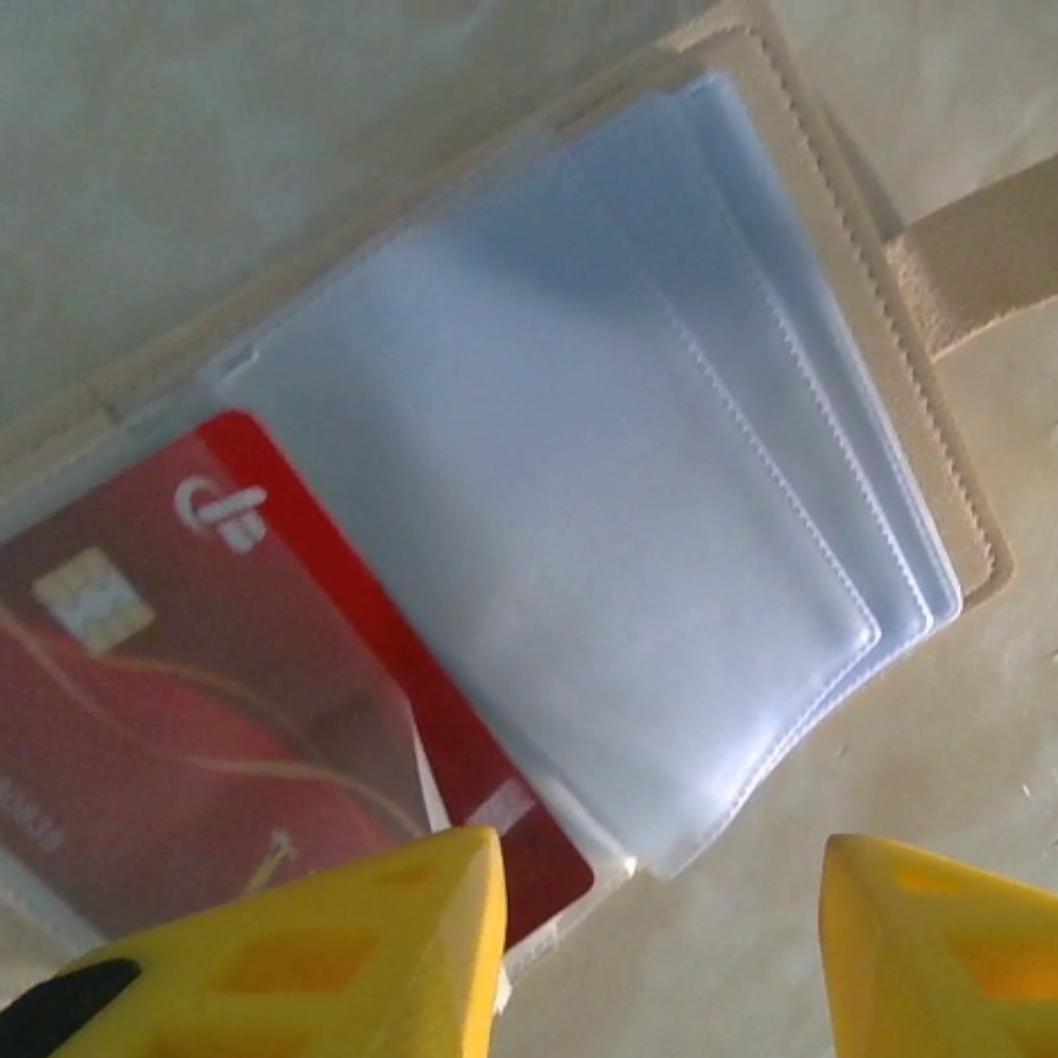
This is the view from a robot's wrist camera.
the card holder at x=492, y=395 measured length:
95 mm.
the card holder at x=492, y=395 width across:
55 mm.
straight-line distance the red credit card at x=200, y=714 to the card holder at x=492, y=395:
54 mm.
